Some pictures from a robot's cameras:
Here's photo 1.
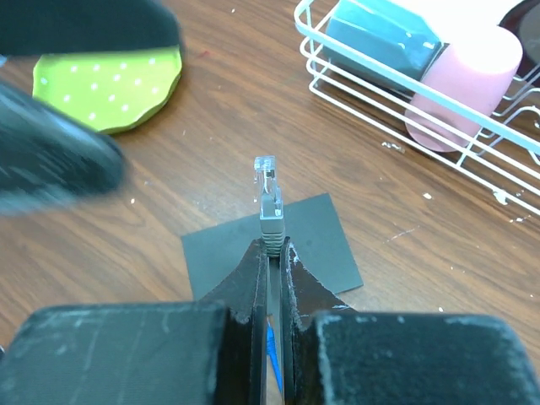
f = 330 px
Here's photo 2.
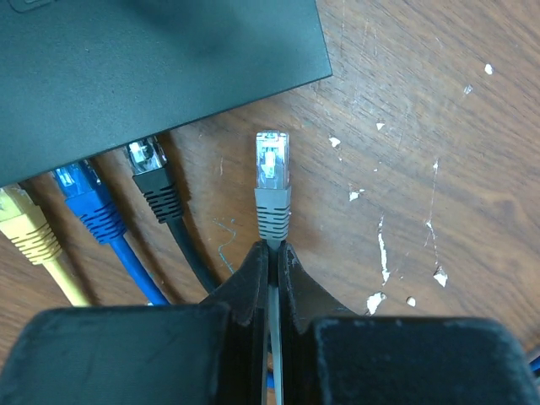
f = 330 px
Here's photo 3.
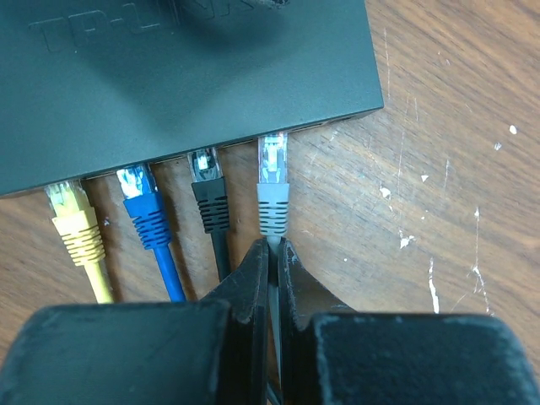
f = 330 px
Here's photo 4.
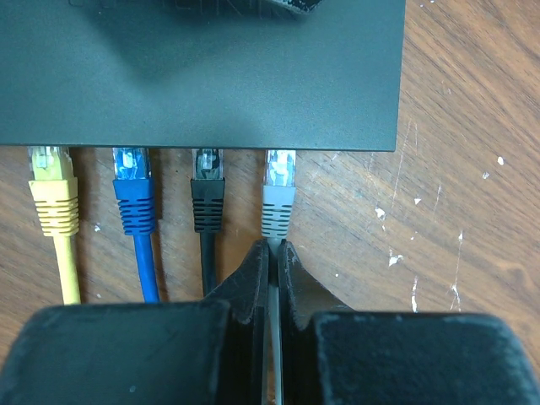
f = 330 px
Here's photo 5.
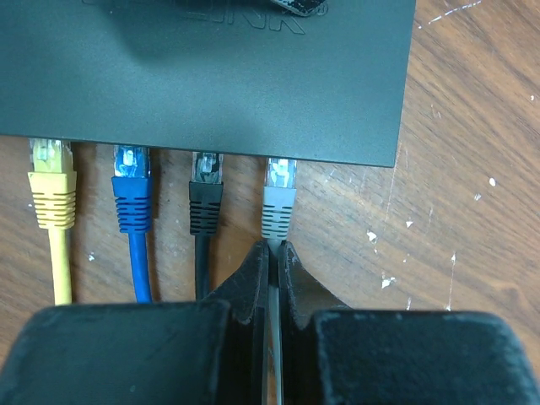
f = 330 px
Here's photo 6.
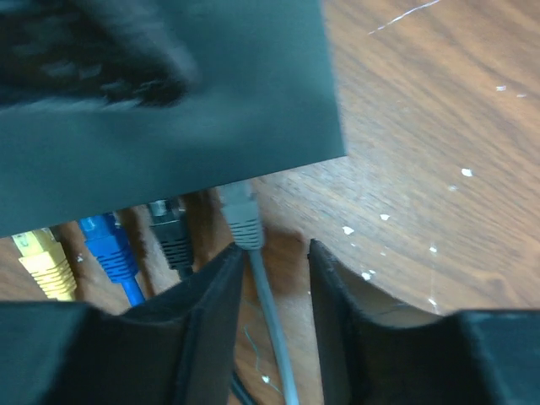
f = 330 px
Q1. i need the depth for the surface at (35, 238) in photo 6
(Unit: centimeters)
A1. ~13.3 cm

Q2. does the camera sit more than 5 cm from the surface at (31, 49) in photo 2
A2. Yes

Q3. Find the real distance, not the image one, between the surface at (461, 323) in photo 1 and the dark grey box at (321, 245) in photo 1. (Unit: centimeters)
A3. ~29.5 cm

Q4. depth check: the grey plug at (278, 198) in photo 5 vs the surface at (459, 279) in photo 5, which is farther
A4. The surface at (459, 279) in photo 5

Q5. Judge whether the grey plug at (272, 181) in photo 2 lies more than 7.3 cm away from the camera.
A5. Yes

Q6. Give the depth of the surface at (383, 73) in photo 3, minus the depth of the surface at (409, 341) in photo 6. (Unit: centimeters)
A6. 10.3 cm

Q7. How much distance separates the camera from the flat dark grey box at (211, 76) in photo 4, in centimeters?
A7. ~11.5 cm

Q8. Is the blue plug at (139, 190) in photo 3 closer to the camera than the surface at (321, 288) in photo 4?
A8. No

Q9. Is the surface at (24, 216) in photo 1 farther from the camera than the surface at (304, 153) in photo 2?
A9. Yes

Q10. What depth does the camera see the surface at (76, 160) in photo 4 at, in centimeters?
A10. ~13.4 cm

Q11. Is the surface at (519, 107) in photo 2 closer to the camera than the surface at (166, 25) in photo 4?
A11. No

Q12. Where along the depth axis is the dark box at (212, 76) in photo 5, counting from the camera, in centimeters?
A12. ~11.5 cm

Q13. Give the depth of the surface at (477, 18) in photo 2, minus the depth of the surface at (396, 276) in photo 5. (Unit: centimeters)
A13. -3.9 cm

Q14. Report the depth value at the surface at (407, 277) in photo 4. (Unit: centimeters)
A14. ~16.7 cm

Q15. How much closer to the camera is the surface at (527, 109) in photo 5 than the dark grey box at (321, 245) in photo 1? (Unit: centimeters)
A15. 16.4 cm

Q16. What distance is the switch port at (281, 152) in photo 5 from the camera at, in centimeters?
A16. ~12.2 cm

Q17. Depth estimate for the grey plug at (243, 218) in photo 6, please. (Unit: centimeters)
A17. ~13.3 cm

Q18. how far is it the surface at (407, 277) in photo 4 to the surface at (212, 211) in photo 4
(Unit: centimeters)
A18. ~10.3 cm

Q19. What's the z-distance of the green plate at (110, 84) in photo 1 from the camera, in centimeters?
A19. ~43.0 cm

